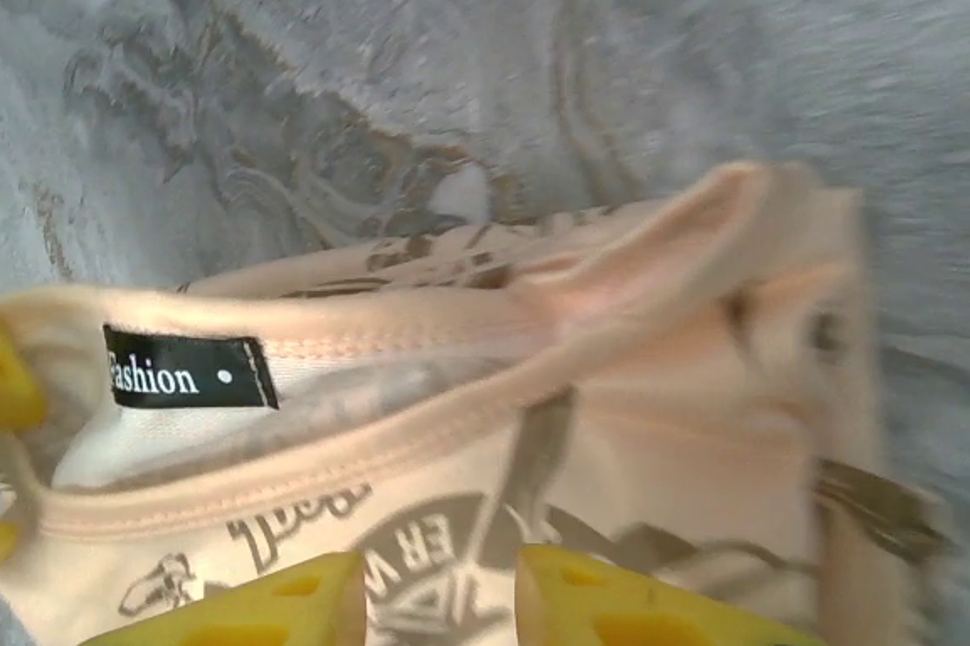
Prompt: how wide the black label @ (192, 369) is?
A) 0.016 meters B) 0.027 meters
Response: A) 0.016 meters

